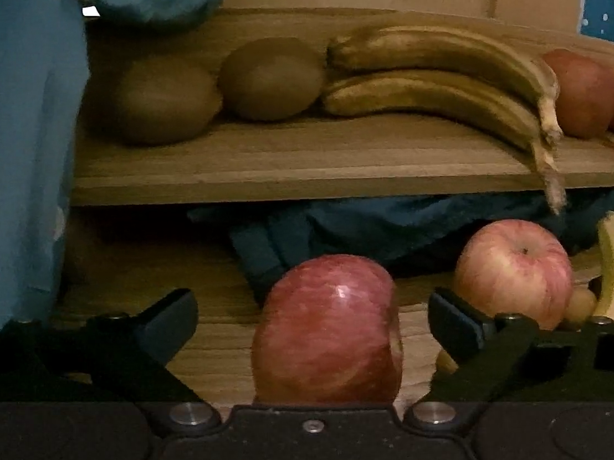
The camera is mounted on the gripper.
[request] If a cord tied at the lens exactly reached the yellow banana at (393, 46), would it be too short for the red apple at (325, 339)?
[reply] no
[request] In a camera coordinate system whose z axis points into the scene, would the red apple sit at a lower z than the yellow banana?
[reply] yes
